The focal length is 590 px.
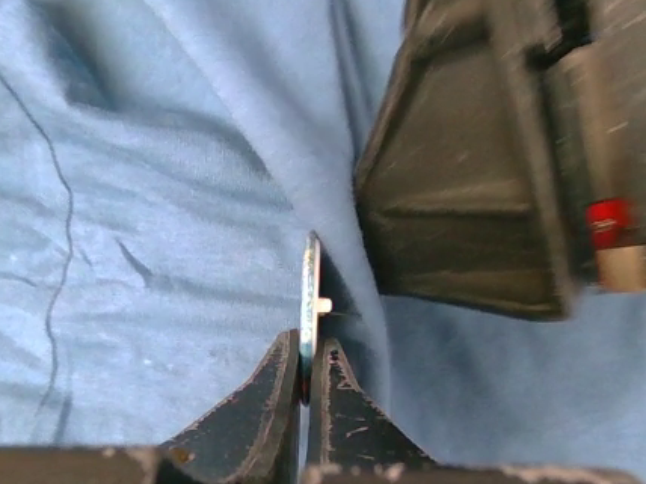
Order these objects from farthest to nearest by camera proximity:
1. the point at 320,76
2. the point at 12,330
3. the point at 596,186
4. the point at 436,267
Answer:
1. the point at 12,330
2. the point at 320,76
3. the point at 436,267
4. the point at 596,186

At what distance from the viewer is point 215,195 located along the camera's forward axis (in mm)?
193

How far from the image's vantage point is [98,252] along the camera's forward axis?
0.191 m

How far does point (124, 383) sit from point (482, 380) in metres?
0.119

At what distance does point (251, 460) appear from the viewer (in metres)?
0.074

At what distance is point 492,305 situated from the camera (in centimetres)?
13.1

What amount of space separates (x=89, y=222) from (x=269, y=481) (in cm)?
17.0

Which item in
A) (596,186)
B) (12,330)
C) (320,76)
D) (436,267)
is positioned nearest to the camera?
(596,186)

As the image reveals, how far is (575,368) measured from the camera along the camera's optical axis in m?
0.197

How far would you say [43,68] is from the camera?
0.172m

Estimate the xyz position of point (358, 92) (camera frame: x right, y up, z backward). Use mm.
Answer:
(11, 45, -183)

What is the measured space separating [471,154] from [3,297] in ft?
0.501

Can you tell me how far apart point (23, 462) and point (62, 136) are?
178 millimetres

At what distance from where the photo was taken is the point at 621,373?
19.8 centimetres

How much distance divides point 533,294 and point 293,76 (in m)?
0.088

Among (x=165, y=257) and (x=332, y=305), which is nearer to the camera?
(x=332, y=305)

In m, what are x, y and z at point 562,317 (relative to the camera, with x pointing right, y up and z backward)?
(0.048, -0.015, -0.117)

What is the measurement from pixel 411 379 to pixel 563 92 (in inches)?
4.61

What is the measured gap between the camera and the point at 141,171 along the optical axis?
0.193 metres

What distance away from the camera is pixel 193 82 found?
19.3 cm

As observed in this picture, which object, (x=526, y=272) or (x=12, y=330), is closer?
(x=526, y=272)

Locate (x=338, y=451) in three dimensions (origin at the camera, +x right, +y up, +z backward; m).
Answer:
(0.002, -0.028, -0.078)

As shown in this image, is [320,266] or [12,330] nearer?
[320,266]
